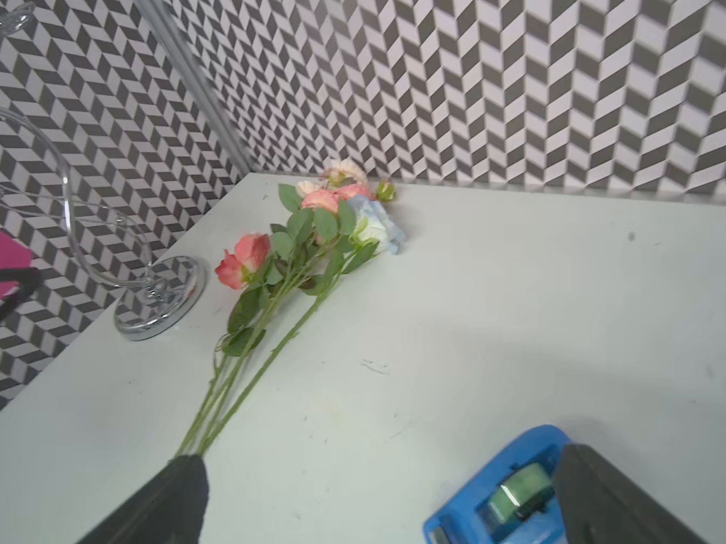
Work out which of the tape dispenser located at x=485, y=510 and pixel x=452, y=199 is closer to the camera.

the tape dispenser located at x=485, y=510

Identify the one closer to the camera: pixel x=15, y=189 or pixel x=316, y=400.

pixel x=316, y=400

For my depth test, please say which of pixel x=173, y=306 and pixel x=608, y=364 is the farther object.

pixel x=173, y=306

